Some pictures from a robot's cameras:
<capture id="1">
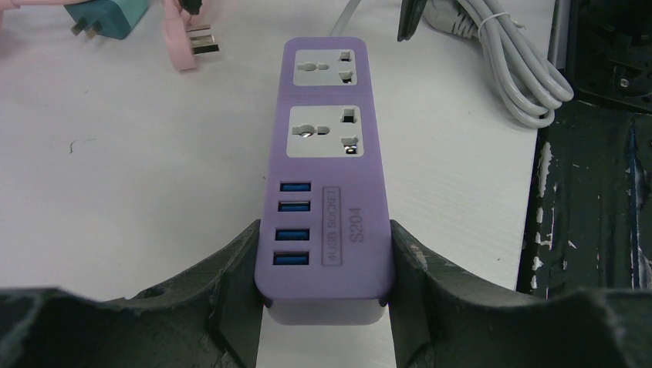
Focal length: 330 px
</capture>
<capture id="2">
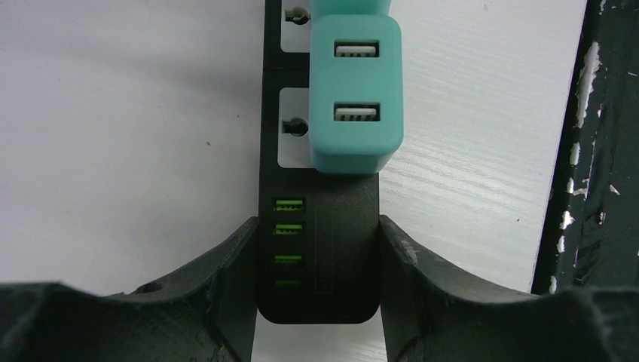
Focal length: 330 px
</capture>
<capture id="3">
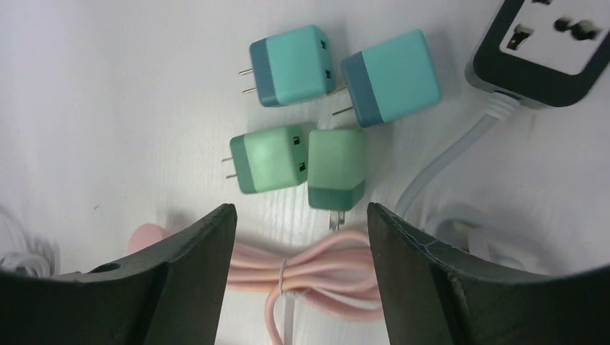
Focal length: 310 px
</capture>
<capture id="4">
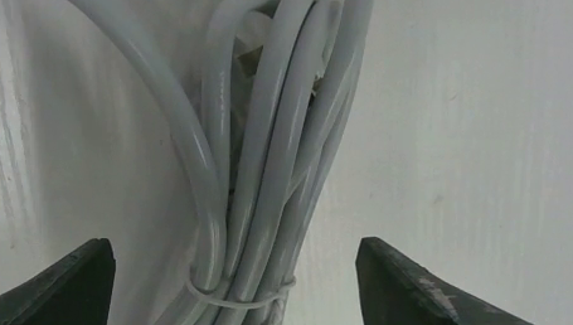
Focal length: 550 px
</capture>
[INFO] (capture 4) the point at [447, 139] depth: 0.20 meters.
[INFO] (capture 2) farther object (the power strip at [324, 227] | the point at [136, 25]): The point at [136, 25].
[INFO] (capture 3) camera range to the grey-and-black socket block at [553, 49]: 0.13 meters.
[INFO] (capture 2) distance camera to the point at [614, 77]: 0.17 meters.
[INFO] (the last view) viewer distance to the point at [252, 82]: 0.14 meters.
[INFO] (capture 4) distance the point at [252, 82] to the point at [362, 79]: 0.05 meters.
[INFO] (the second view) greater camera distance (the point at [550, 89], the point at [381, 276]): The point at [550, 89].
